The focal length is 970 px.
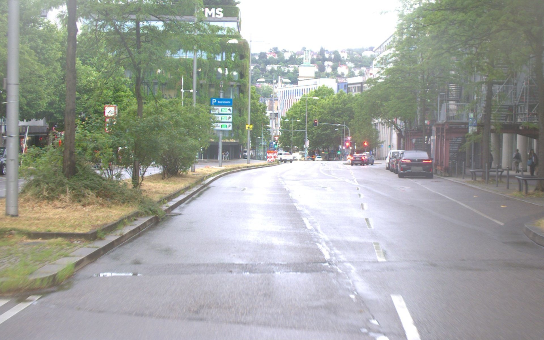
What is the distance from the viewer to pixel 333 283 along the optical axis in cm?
1173

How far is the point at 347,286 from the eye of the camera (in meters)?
11.4

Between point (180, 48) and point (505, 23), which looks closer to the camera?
point (505, 23)

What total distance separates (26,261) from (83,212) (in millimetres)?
7628

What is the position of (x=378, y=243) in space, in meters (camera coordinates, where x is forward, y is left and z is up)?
(16.92, -1.88, -1.33)

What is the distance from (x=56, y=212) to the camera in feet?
64.8

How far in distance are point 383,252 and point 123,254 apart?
4065 mm

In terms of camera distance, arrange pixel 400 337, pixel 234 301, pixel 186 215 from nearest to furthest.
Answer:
pixel 400 337
pixel 234 301
pixel 186 215

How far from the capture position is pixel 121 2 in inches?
1146

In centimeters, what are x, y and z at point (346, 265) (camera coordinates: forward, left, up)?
(1370, -108, -139)

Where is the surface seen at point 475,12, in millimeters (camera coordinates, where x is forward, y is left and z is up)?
(33582, -7084, 5286)

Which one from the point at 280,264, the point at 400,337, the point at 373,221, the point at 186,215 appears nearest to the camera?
the point at 400,337

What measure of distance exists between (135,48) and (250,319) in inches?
927

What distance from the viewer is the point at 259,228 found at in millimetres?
19861

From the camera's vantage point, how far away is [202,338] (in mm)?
8242

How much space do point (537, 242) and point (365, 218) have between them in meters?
6.52

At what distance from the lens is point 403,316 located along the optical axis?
366 inches

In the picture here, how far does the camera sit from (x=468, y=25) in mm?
33665

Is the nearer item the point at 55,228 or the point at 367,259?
the point at 367,259

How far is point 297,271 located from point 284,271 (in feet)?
0.59

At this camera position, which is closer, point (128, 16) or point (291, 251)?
point (291, 251)

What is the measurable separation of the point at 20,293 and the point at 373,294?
152 inches

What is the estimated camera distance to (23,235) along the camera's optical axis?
1505 cm
